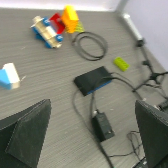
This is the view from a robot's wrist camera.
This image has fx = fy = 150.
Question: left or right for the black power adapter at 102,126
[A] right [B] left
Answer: A

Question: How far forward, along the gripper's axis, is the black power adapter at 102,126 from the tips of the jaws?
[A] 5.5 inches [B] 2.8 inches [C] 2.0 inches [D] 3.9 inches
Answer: D

